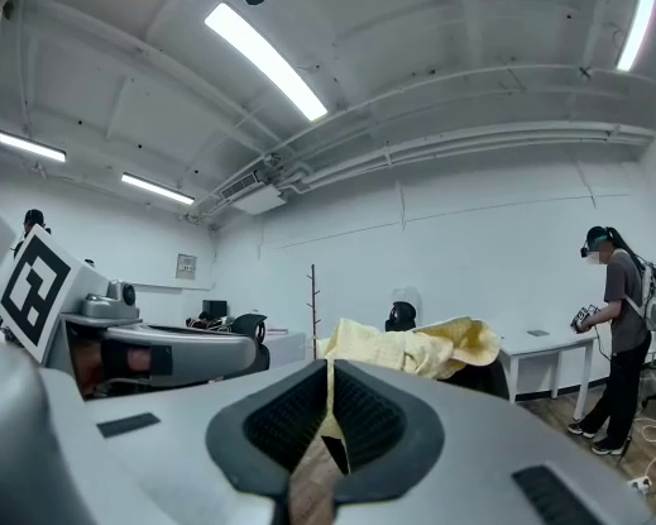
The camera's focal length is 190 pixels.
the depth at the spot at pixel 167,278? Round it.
About 330 cm
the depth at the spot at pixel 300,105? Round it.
About 134 cm
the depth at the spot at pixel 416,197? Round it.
About 215 cm
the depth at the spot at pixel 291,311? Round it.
About 283 cm
